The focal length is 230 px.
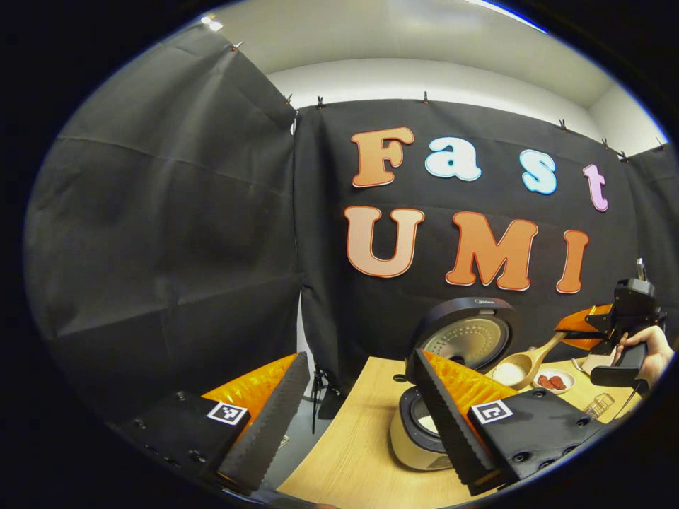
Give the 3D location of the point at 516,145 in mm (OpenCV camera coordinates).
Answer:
(772, -561, 659)

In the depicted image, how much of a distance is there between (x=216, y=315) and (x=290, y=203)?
665mm

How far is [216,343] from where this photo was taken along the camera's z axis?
1.746 ft

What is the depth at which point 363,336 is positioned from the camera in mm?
982

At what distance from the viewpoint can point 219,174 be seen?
576mm

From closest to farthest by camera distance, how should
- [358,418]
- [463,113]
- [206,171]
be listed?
[358,418]
[206,171]
[463,113]

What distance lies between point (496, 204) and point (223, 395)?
97.7 cm

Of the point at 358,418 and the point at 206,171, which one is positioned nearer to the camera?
the point at 358,418

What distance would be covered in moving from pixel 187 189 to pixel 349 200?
657 millimetres

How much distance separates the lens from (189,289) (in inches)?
18.69

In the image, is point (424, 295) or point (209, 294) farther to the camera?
point (424, 295)

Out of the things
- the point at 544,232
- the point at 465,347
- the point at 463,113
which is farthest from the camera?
the point at 463,113

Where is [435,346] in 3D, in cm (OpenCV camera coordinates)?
(18.2, 20.1, 37.4)

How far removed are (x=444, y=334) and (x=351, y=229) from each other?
0.669 meters

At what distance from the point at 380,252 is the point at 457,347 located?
1.906 feet

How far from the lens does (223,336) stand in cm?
56.6

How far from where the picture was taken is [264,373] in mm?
113

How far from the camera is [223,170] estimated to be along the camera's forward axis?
1.939 feet

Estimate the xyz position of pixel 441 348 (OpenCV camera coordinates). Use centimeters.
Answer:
(19.7, 21.0, 37.6)

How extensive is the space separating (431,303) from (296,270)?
619mm

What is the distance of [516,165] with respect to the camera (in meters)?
0.668

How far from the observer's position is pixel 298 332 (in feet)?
3.495

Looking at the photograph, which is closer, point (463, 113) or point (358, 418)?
point (358, 418)
